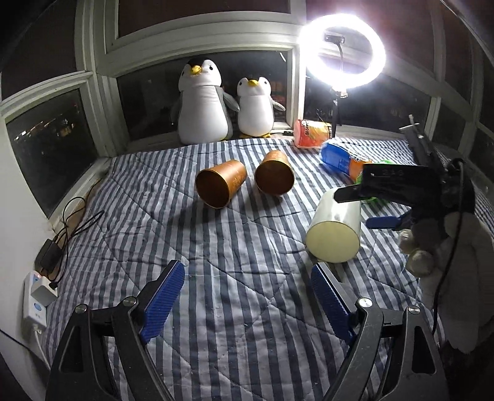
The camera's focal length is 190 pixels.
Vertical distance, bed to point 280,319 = 0 inches
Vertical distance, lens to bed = 9 inches
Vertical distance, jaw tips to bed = 4 inches
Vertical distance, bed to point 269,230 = 0 inches
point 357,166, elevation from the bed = 2 inches
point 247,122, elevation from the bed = 2 inches
